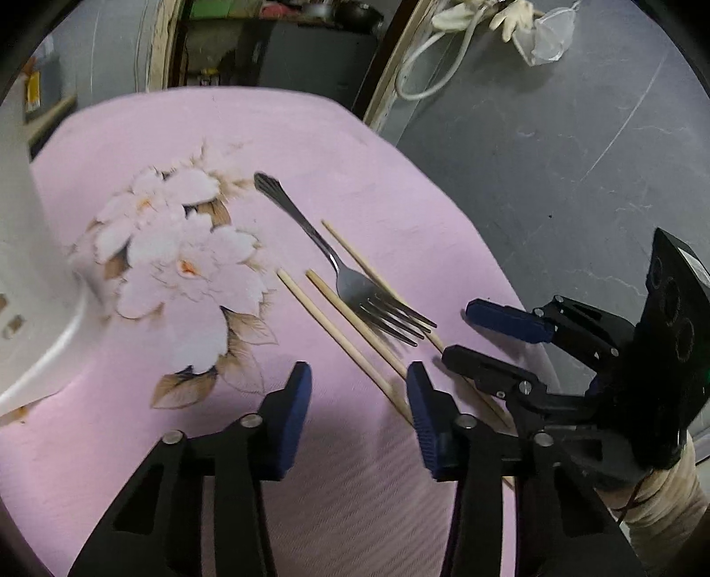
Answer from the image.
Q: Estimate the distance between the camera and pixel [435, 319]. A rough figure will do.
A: 171mm.
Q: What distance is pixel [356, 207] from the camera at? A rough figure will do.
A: 207mm.
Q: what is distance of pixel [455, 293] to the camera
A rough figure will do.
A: 189mm.
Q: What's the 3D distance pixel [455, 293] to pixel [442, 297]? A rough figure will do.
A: 14mm.
